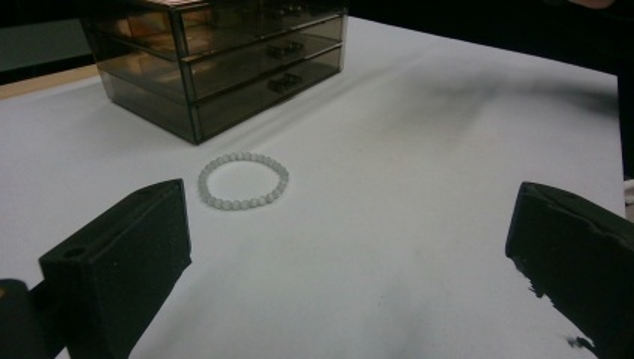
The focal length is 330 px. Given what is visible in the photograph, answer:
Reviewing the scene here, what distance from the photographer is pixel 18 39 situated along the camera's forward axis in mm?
1288

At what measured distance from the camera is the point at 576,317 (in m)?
0.069

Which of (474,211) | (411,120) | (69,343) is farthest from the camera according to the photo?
(411,120)

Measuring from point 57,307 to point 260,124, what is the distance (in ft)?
0.841

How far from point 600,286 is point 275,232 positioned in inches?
6.29

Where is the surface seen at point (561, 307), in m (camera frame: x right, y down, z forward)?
(0.055, 0.029, 0.073)

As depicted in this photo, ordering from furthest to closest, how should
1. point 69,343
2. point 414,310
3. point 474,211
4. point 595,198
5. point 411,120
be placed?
point 411,120 → point 595,198 → point 474,211 → point 414,310 → point 69,343

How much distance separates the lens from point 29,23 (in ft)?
4.372

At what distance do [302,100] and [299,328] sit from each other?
24.9 cm

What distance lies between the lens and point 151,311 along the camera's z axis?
0.074 m

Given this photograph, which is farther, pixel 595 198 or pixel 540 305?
pixel 595 198

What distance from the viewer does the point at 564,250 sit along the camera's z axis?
6.9 cm

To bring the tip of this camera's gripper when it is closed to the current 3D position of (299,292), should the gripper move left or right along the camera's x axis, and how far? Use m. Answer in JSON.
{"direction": "left", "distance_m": 0.019}

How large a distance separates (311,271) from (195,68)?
0.170 meters

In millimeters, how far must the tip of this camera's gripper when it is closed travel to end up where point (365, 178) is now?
138

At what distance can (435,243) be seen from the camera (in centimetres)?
20.2

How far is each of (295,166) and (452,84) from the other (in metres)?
0.270

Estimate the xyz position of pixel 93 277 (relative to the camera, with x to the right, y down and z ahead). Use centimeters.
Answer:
(-4.0, 1.8, 5.8)

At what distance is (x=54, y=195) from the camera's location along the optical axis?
0.705ft

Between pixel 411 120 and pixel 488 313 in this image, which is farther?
pixel 411 120

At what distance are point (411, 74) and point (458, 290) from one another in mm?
331

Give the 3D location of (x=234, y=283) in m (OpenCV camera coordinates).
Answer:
(-0.044, 0.055, 0.171)

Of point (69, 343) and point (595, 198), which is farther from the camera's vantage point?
point (595, 198)

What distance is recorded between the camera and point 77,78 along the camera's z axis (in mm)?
395

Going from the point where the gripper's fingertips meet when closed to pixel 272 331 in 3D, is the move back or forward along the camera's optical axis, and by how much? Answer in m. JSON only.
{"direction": "forward", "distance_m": 0.039}

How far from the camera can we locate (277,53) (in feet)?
1.009

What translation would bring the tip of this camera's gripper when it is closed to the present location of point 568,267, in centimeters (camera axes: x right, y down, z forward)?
(4.4, 1.1, -4.5)
